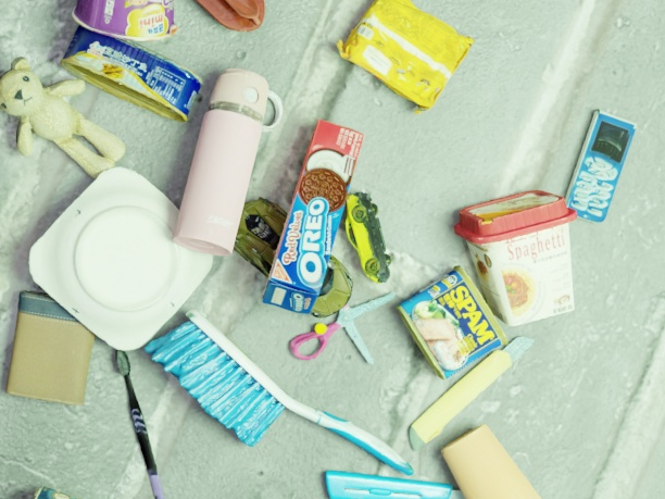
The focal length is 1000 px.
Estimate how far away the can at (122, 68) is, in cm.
107.8
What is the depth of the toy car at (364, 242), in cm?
110.5
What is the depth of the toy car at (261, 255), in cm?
109.3
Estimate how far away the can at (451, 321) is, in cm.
110.3
